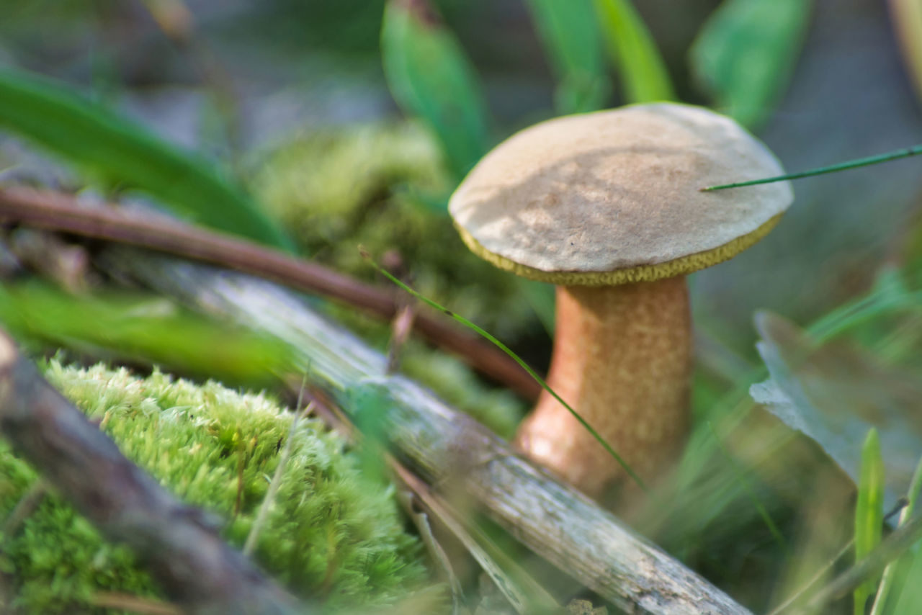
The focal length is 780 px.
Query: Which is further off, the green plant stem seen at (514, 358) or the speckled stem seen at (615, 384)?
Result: speckled stem
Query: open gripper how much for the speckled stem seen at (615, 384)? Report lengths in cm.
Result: 3.3
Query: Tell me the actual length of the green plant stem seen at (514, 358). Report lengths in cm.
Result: 6.6
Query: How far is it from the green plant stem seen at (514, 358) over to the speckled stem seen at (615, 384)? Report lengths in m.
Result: 0.046
